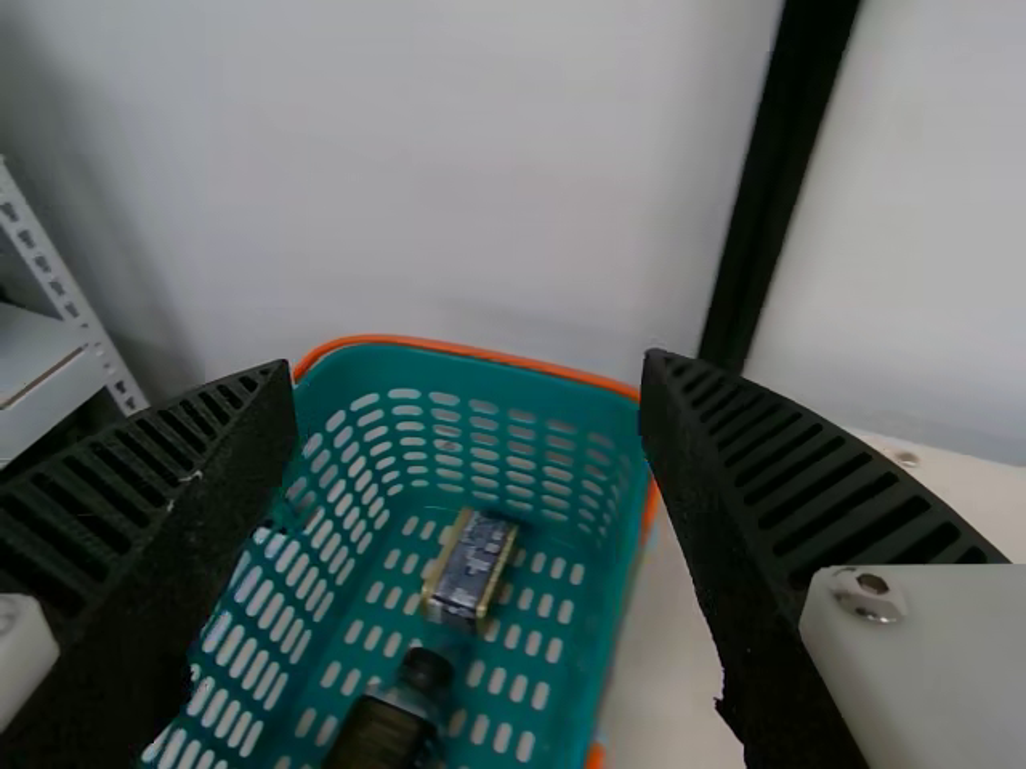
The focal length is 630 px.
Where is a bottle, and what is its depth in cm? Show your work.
Location: (390, 729)
Opposite edges: (358, 699), (438, 739)
Size in the image = √((438 − 358)² + (739 − 699)²) = 89 px
Real size ≈ 6.0 cm
Depth = focal length × real size / size in the image = 630 × 6.0 / 89 = 42.5 cm
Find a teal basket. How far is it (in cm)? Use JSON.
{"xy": [419, 431], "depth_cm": 55.4}
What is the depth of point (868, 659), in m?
0.062
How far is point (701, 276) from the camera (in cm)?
50.9
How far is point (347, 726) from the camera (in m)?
0.408
